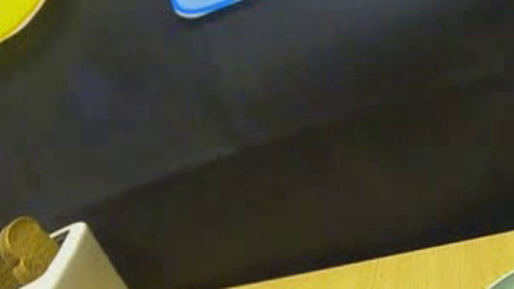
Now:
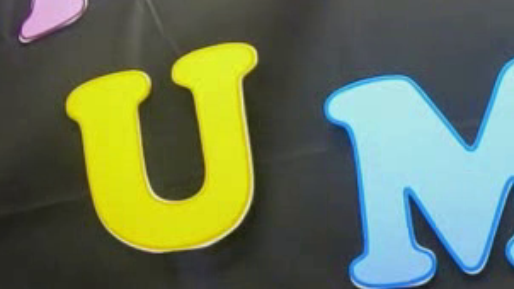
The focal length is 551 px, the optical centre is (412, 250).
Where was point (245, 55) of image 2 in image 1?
out of view
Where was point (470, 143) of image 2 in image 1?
out of view
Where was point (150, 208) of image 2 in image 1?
out of view
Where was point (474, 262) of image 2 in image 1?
out of view
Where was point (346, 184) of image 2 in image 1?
out of view
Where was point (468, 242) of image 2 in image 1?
out of view
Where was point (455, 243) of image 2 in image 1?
out of view
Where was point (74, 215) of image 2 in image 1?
out of view
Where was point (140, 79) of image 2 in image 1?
out of view
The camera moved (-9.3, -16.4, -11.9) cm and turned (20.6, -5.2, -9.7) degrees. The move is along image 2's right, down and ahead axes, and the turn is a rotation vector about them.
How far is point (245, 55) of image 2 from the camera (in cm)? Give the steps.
Same point in image 1: out of view, so can't triangulate
Depth: about 72.7 cm
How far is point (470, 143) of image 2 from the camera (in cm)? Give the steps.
Same point in image 1: out of view, so can't triangulate
Depth: about 69.1 cm
